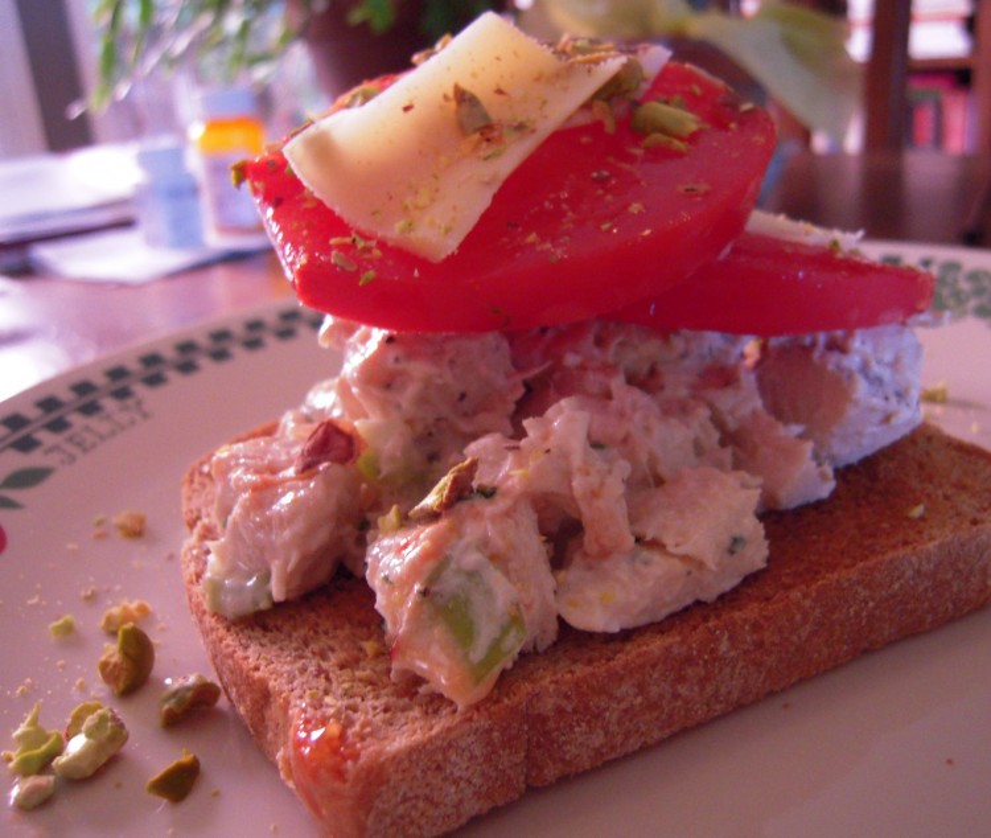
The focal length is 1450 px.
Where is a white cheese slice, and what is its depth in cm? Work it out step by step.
Location: (427, 140)
Endpoints: (327, 204), (617, 56)
Size in pixels = √((617 − 327)² + (204 − 56)²) = 326 px
Real size ≈ 3.8 cm
Distance = focal length × real size / size in pixels = 1450 × 3.8 / 326 = 16.9 cm
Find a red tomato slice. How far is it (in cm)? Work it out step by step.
Location: (542, 225)
Endpoints: (296, 284), (760, 173)
Size in pixels = √((760 − 296)² + (284 − 173)²) = 477 px
Real size ≈ 5.5 cm
Distance = focal length × real size / size in pixels = 1450 × 5.5 / 477 = 16.7 cm
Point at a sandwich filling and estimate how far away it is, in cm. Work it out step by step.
Location: (549, 354)
Endpoints: (205, 576), (829, 233)
Size in pixels = √((829 − 205)² + (576 − 233)²) = 712 px
Real size ≈ 8.4 cm
Distance = focal length × real size / size in pixels = 1450 × 8.4 / 712 = 17.1 cm
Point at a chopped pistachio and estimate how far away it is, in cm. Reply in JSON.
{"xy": [91, 746], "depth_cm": 15.9}
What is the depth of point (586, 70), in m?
0.174
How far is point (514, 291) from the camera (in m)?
0.164
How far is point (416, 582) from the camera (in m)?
0.150
